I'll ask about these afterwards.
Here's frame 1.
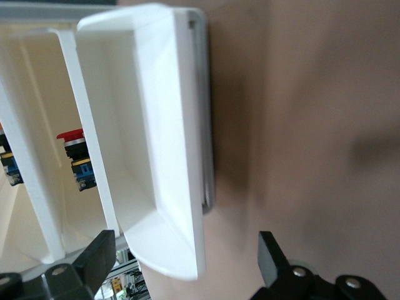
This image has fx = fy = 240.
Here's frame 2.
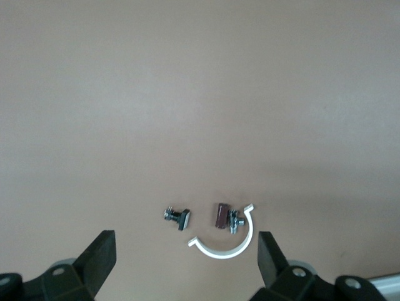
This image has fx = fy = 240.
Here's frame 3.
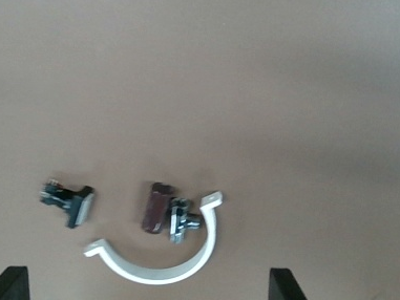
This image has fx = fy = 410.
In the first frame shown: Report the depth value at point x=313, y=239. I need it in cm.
In camera coordinates, point x=313, y=239 has a depth of 22.3 cm.
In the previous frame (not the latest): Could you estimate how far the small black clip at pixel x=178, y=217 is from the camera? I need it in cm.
The small black clip at pixel x=178, y=217 sits 64.0 cm from the camera.
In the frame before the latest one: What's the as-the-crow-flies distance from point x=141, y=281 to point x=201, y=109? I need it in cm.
Point x=141, y=281 and point x=201, y=109 are 51.1 cm apart.
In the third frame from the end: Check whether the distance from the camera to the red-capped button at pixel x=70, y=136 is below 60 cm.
yep
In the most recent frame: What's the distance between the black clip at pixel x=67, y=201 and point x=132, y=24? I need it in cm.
A straight line from the black clip at pixel x=67, y=201 to point x=132, y=24 would be 24.0 cm long.
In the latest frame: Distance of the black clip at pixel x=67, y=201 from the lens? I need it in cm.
The camera is separated from the black clip at pixel x=67, y=201 by 52.0 cm.
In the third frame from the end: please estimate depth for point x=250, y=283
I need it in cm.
The distance from the camera to point x=250, y=283 is 34.1 cm.
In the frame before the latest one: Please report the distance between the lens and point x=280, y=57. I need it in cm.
Relative to the camera, point x=280, y=57 sits at a depth of 59.5 cm.
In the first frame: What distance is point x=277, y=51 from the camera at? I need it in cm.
In camera coordinates, point x=277, y=51 has a depth of 21.2 cm.
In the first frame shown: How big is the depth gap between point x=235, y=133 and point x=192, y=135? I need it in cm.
The distance from the camera to point x=235, y=133 exceeds that to point x=192, y=135 by 8.2 cm.
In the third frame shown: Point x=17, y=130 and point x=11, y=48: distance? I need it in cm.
The real-world distance between point x=17, y=130 and point x=11, y=48 is approximately 10.4 cm.
